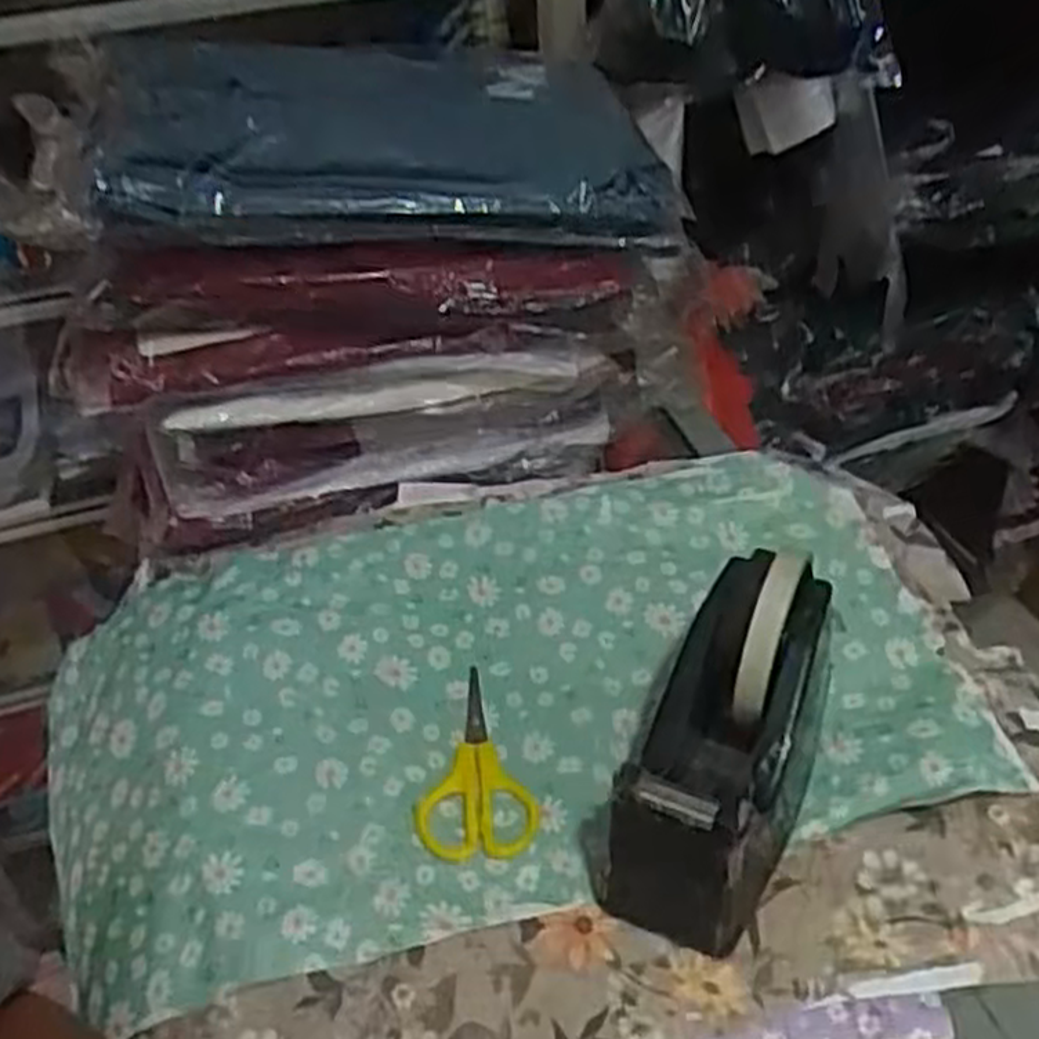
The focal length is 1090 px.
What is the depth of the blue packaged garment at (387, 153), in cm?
62.1
